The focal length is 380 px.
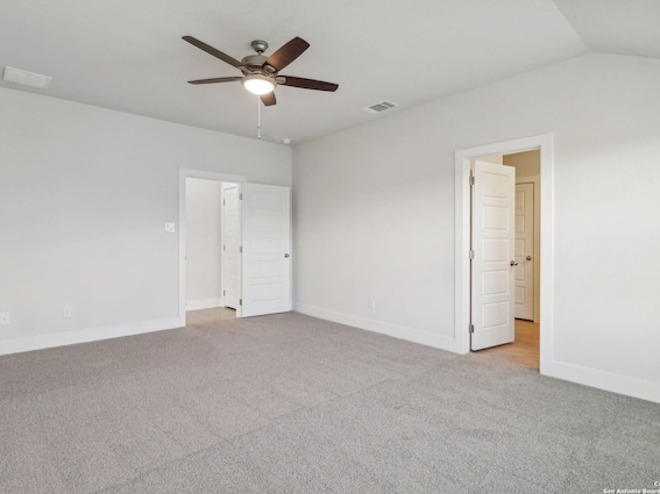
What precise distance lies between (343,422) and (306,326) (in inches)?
112

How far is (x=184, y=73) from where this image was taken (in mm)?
3596

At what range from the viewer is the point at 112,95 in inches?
165

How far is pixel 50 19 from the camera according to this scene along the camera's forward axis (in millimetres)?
2714

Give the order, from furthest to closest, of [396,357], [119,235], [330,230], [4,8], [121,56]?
[330,230]
[119,235]
[396,357]
[121,56]
[4,8]

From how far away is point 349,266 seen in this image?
17.9 ft

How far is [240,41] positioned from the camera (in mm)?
2970

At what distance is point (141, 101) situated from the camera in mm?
4366

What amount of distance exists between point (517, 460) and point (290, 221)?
16.4ft

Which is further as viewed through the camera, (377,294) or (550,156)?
(377,294)

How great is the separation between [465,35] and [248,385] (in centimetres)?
332

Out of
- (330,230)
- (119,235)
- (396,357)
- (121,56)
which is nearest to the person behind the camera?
(121,56)

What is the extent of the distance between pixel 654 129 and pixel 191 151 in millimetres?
5142

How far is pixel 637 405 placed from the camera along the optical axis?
2.80 m

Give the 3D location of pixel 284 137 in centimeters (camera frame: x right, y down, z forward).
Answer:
(-72, -173, 592)

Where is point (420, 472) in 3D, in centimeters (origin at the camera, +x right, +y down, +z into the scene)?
(48, 121, 200)

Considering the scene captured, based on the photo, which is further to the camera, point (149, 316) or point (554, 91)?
point (149, 316)

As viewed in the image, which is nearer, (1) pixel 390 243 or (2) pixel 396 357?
(2) pixel 396 357

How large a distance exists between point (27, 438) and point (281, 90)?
11.8 ft

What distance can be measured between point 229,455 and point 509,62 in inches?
148

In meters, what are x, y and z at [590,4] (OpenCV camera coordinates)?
(1.66, -1.55, 2.38)

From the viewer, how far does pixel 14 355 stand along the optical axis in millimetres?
3995

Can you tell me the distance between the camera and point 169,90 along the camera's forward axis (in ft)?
13.1
